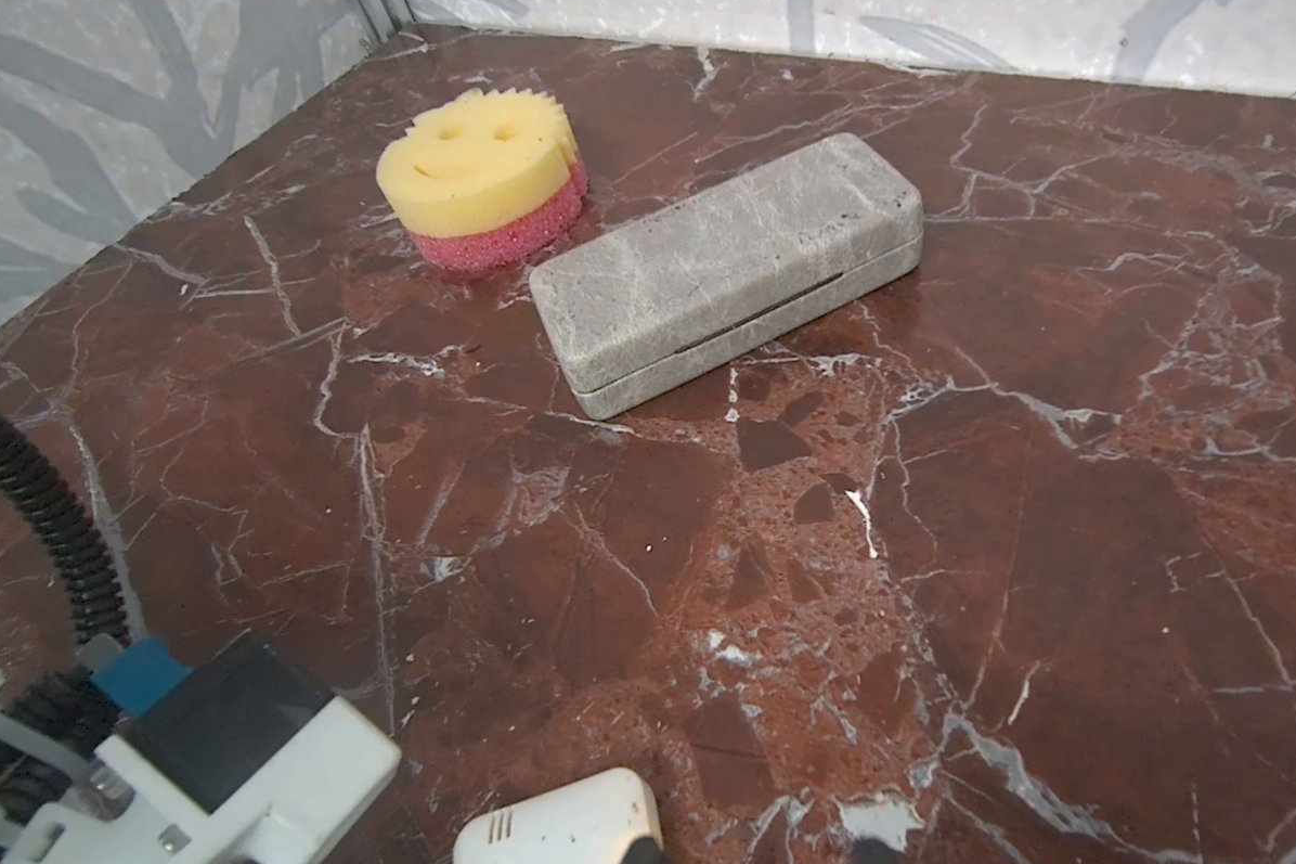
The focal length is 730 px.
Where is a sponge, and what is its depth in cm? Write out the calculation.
Location: (482, 179)
Edges: (401, 219), (572, 137)
Apparent size = √((572 − 401)² + (219 − 137)²) = 190 px
True size ≈ 9.3 cm
Depth = focal length × true size ÷ apparent size = 730 × 9.3 ÷ 190 = 35.7 cm
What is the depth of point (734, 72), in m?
0.458
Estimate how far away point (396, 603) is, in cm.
26.5
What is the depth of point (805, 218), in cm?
30.2
